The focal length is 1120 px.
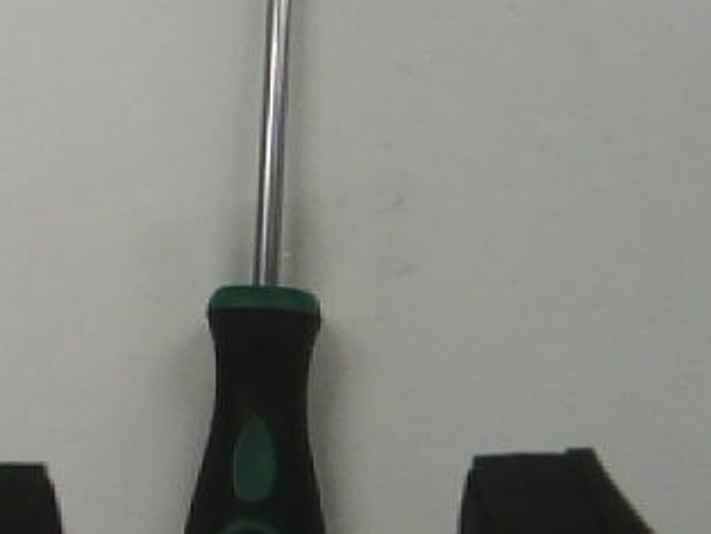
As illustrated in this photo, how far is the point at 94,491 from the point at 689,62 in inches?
6.73

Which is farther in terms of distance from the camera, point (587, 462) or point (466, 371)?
point (466, 371)

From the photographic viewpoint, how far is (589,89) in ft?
0.884

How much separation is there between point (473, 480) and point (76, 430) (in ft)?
0.555

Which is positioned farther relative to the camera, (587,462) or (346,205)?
(346,205)

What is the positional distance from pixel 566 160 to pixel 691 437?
0.068 m

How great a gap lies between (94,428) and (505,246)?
104 millimetres

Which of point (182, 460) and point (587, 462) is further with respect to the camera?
point (182, 460)

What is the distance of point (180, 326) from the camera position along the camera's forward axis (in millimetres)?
260

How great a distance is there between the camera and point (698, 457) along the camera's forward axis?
0.842ft

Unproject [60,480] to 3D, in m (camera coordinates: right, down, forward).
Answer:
(-0.068, 0.049, 0.254)

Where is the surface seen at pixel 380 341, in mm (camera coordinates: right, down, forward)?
(6, 17, 260)

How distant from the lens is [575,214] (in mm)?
265

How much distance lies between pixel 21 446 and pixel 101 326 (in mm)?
33

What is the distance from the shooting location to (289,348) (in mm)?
230

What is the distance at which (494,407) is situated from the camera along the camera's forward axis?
0.846 ft

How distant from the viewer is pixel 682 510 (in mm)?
255

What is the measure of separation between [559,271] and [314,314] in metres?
0.063

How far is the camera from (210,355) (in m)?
0.259

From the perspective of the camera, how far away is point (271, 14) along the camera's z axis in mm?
272

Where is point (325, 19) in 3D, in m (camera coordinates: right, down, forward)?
(-0.007, -0.060, 0.272)
